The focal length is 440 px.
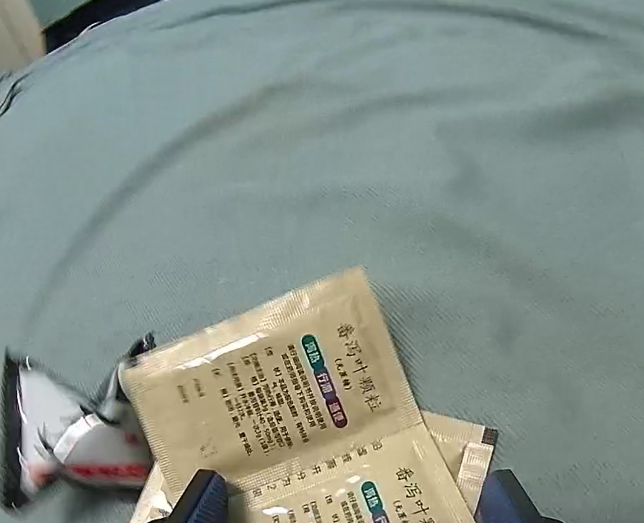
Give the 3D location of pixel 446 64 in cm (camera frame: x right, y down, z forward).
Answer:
(7.2, -12.5, 24.9)

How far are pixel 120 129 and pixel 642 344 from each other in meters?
0.325

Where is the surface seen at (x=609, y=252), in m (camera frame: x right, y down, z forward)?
(0.102, -0.008, 0.137)

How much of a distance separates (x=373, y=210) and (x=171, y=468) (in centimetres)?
11.6

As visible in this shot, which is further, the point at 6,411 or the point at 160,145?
the point at 160,145

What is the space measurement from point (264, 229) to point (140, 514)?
113mm

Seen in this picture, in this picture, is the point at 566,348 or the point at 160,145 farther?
the point at 160,145

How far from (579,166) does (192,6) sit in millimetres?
556

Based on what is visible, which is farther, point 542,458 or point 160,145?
point 160,145

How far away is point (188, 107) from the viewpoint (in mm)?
278

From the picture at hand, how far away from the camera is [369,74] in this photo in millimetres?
253

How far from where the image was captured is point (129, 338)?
0.507 feet

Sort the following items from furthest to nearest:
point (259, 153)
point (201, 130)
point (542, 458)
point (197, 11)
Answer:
point (197, 11), point (201, 130), point (259, 153), point (542, 458)

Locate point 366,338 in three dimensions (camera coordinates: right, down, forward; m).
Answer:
(0.012, 0.020, 0.116)

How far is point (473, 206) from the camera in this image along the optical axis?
0.535ft

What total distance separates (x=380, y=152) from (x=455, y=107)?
0.053 meters

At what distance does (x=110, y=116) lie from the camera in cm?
31.6

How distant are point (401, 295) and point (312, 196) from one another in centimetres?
6.4

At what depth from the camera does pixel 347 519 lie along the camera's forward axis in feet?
0.304

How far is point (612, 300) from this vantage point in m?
0.124

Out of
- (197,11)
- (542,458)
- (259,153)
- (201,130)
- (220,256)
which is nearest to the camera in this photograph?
(542,458)

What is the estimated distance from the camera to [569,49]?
0.822 feet

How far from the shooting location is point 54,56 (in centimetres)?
67.4
